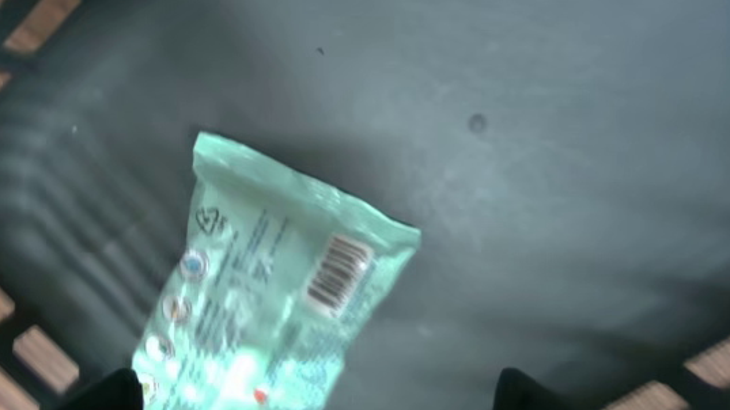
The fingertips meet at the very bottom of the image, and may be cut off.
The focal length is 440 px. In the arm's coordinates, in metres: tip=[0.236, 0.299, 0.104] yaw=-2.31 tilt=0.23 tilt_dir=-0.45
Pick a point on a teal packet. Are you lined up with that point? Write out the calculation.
Teal packet: at (282, 281)
Spot straight below the gripper: (318, 288)
Error right in the picture: about -0.013 m
Error up in the picture: about 0.002 m
Picture right, in the arm's axes = (cos(yaw), sin(yaw)) = (cos(-2.31), sin(-2.31)) = (-0.674, -0.739)
Picture up, in the arm's axes = (-sin(yaw), cos(yaw)) = (0.739, -0.674)
Move = error right * picture right + error up * picture up = -0.013 * (-0.674, -0.739) + 0.002 * (0.739, -0.674) = (0.010, 0.008) m
Goal = tip + move = (0.236, 0.299) + (0.010, 0.008) = (0.246, 0.307) m
Length of the move = sqrt(0.010^2 + 0.008^2) = 0.013 m
Lined up (within 0.02 m)? 0.013 < 0.02, so yes
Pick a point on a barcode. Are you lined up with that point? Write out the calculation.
Barcode: at (348, 257)
Spot straight below the gripper: (318, 288)
Error right in the picture: about 0.011 m
Error up in the picture: about 0.012 m
Picture right, in the arm's axes = (cos(yaw), sin(yaw)) = (cos(-2.31), sin(-2.31)) = (-0.674, -0.739)
Picture up, in the arm's axes = (-sin(yaw), cos(yaw)) = (0.739, -0.674)
Move = error right * picture right + error up * picture up = 0.011 * (-0.674, -0.739) + 0.012 * (0.739, -0.674) = (0.001, -0.016) m
Goal = tip + move = (0.236, 0.299) + (0.001, -0.016) = (0.237, 0.283) m
Length of the move = sqrt(0.001^2 + (-0.016)^2) = 0.016 m
Lined up (within 0.02 m)? 0.016 < 0.02, so yes
